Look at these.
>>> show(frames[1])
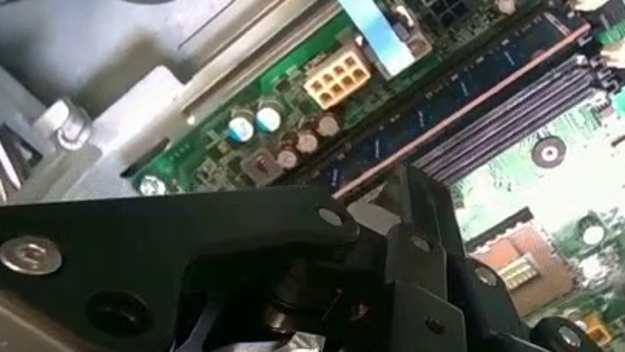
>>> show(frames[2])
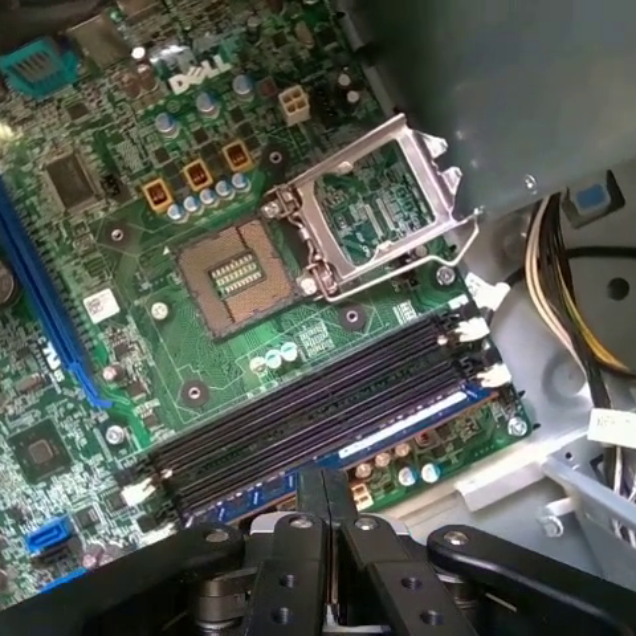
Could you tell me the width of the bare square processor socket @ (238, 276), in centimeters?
4.0
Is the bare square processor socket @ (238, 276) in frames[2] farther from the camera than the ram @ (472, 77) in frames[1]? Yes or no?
Yes.
